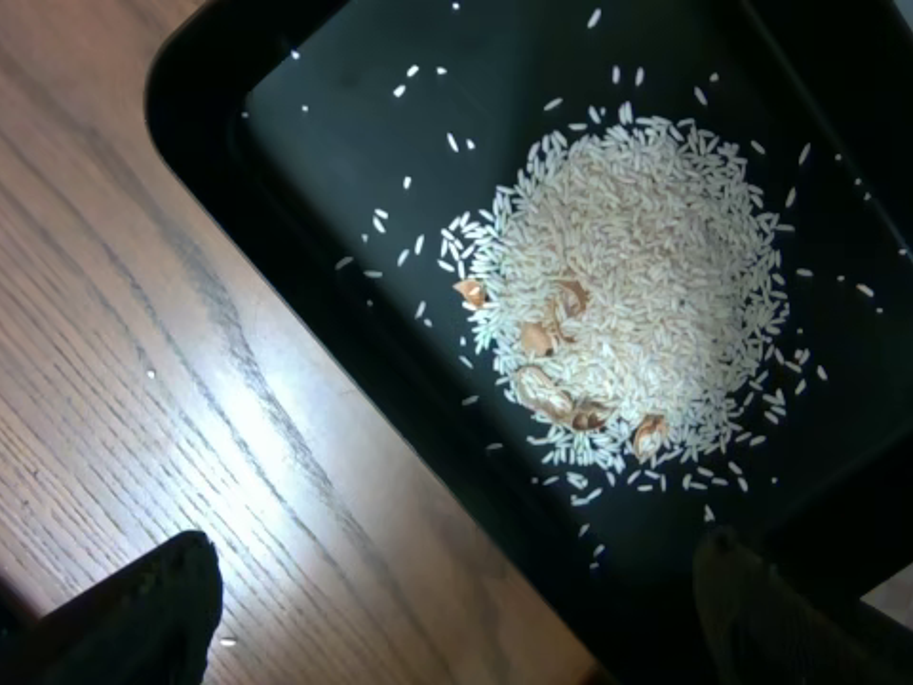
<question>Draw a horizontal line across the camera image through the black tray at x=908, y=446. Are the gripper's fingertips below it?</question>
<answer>Yes</answer>
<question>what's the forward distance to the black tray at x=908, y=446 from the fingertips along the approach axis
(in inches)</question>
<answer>4.8 inches</answer>
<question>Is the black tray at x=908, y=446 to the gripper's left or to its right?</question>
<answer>Right</answer>
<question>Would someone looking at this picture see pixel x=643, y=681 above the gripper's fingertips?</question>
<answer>No</answer>
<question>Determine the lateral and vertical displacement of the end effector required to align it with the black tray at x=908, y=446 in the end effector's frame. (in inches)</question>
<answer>Right: 6.8 inches, down: 2.6 inches</answer>
